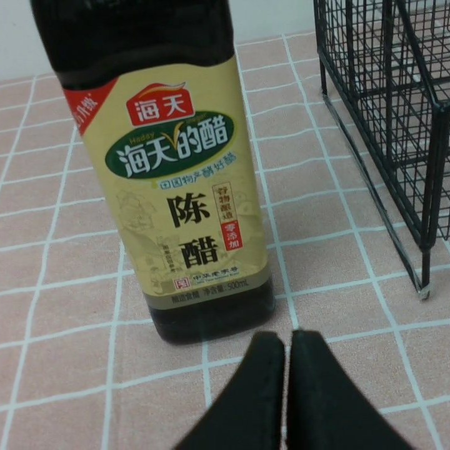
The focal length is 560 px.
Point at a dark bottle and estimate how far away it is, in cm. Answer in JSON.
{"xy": [140, 52], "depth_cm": 18.1}
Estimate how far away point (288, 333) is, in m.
0.29
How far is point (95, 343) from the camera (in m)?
0.30
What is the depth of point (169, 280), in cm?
25.3
